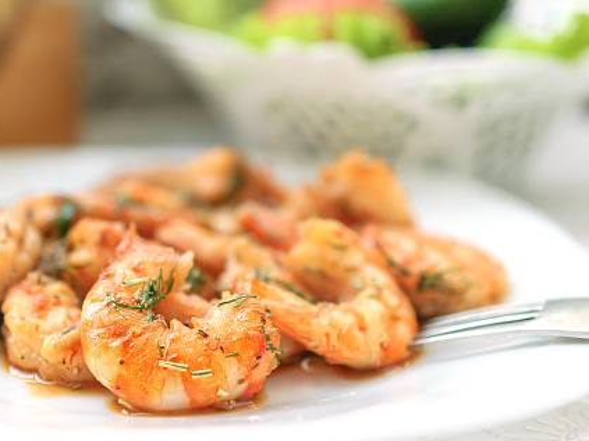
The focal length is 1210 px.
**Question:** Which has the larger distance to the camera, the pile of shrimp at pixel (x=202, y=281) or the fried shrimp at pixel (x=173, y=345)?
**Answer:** The pile of shrimp

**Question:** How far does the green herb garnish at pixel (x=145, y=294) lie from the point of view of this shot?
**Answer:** 27.3 cm

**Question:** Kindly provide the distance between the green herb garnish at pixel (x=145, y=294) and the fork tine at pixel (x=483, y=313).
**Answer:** 8.6 cm

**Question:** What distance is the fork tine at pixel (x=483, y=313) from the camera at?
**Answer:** 29.9 cm

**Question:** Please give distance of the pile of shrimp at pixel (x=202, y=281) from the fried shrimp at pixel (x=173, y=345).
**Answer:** 4.4 cm

